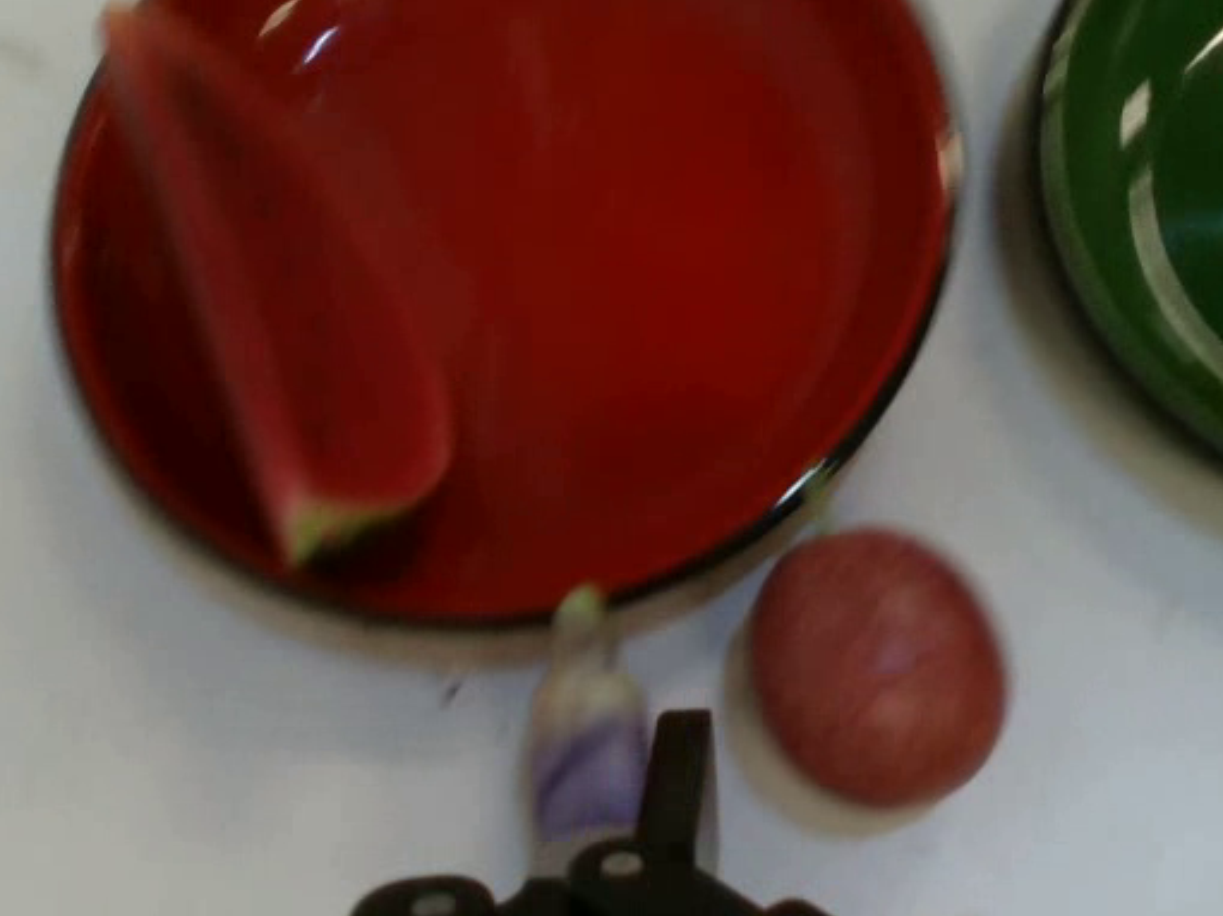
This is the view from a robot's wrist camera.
Query: where is the reddish round fruit @ (876,658) relative to the red plate @ (663,147) in camera left/right, up/down, forward/back terms?
Result: Right 2.2 inches, then down 5.5 inches, then back 4.1 inches.
Query: The reddish round fruit @ (876,658) narrower than 1 inch? Reply YES or NO.
Result: NO.
